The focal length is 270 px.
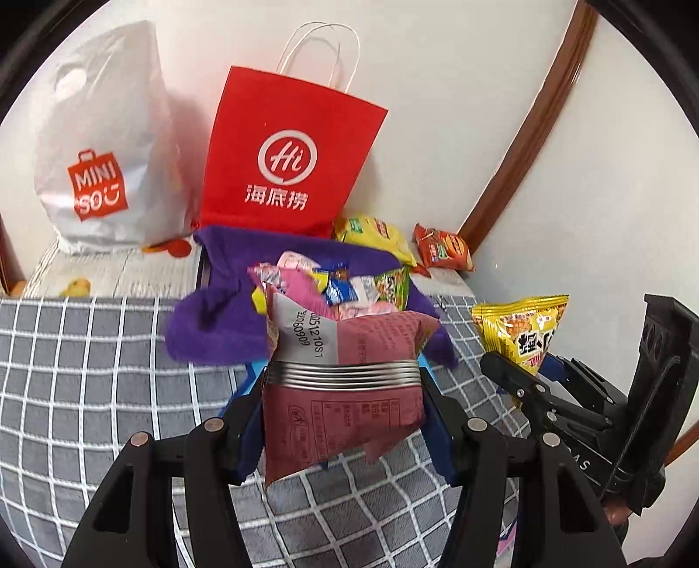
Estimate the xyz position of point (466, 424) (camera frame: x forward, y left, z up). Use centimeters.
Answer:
(7.4, -3.9, -3.9)

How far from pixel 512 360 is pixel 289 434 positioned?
0.143 metres

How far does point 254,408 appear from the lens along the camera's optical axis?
8.5 centimetres

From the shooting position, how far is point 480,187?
629mm

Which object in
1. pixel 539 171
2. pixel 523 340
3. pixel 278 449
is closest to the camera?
pixel 278 449

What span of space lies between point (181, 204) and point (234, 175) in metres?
0.094

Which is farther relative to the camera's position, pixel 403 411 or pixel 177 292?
pixel 177 292

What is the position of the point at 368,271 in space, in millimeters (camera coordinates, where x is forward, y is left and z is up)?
(466, -41, 55)

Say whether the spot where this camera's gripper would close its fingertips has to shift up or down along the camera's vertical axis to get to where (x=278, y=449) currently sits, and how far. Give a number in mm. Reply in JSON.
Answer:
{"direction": "down", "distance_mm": 20}

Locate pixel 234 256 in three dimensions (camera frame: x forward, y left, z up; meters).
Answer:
(0.367, 0.161, 0.068)

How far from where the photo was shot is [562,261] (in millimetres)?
490

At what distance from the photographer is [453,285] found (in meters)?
0.595

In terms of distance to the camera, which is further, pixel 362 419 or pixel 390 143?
pixel 390 143

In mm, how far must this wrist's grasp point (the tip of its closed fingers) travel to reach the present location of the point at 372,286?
274

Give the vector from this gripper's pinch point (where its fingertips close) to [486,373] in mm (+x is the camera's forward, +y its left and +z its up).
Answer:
(28, -95, -12)

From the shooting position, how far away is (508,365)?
144 millimetres

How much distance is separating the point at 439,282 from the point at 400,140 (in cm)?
32.2

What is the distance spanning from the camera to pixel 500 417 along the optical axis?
33.1 centimetres

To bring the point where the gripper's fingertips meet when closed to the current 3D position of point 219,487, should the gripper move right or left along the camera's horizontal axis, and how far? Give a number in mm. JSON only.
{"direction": "left", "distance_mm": 31}

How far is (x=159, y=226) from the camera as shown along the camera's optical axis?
0.307 meters

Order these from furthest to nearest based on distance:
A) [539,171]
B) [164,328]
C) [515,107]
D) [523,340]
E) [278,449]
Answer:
[539,171]
[515,107]
[164,328]
[523,340]
[278,449]

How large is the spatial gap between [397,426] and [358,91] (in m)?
0.505

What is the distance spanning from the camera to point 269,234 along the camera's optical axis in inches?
15.47

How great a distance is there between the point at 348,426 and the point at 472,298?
0.553 m

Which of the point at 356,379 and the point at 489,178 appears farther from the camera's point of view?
the point at 489,178

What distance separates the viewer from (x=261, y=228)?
0.398m

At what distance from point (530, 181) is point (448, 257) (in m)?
0.338
